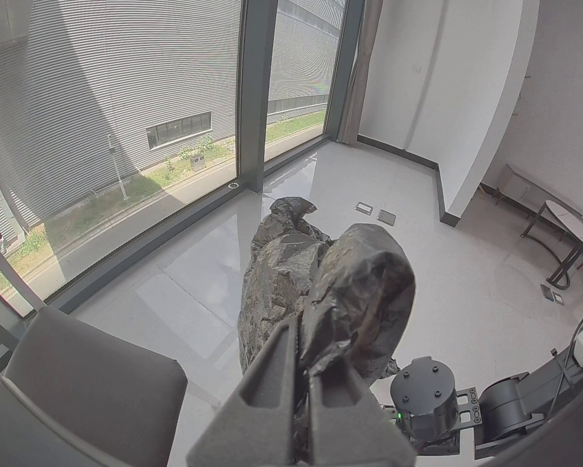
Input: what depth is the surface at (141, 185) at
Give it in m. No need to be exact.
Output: 0.85 m
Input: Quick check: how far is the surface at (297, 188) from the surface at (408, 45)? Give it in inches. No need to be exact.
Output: 80 in
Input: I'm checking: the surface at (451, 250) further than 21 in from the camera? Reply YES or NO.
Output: YES
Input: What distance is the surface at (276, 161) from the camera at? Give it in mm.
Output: 1703 mm
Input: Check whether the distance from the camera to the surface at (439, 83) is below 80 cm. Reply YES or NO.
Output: NO
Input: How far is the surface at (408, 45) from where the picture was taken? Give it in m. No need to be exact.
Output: 1.63 m
